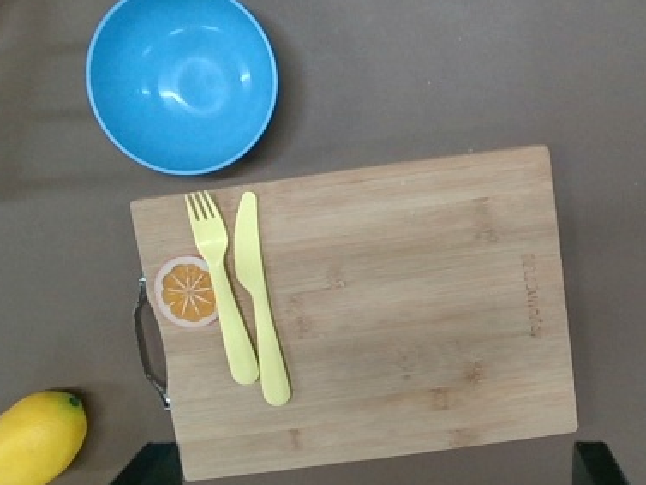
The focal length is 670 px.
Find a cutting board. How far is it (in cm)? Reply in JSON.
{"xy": [381, 285], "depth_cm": 52.6}
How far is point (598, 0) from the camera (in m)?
0.512
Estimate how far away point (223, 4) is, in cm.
47.0
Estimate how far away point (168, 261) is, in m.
0.522
